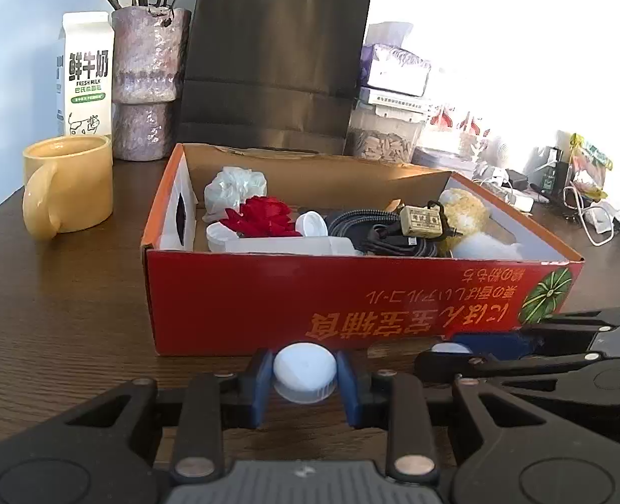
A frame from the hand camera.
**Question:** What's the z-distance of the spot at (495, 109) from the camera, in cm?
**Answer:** 69.5 cm.

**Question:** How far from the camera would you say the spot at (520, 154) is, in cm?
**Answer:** 75.9 cm.

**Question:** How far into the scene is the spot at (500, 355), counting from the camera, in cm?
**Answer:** 20.6 cm.

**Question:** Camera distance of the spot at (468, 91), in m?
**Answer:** 0.649 m.

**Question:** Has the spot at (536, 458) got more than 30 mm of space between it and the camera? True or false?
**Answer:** True.

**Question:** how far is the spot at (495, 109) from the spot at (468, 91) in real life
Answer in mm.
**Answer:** 98 mm.

